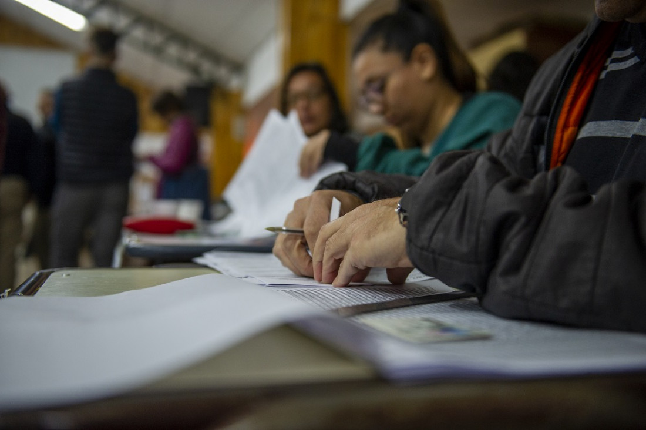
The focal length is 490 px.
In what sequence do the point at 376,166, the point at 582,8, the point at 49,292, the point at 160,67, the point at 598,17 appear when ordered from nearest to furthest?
the point at 49,292 < the point at 598,17 < the point at 376,166 < the point at 582,8 < the point at 160,67

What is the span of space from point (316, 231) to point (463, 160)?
22 centimetres

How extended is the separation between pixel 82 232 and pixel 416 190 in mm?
2029

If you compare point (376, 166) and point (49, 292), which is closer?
point (49, 292)

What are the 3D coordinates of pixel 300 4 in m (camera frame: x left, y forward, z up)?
(0.15, 3.17, 1.35)

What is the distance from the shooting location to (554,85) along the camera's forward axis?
61 cm

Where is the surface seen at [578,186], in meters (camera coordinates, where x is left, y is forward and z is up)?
(-0.17, 0.33, 0.02)

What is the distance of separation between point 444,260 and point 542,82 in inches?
15.8

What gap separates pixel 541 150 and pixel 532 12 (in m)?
3.06

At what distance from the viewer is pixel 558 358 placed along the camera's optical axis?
0.73 feet

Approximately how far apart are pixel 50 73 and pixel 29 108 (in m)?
0.69

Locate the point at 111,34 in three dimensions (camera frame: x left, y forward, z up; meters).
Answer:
(0.91, 2.12, 0.78)

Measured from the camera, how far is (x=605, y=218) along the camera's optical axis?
11.9 inches

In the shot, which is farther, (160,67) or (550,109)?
(160,67)

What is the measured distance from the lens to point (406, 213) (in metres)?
0.39

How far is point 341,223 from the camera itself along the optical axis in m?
0.47

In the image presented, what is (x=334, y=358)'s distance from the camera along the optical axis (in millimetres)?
219

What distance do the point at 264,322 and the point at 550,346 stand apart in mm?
150

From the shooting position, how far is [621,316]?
0.29m

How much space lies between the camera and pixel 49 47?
27.2 ft

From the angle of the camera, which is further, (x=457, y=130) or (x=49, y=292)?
(x=457, y=130)

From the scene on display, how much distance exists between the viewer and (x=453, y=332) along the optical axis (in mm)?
266

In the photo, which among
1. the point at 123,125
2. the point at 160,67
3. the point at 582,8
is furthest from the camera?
the point at 160,67
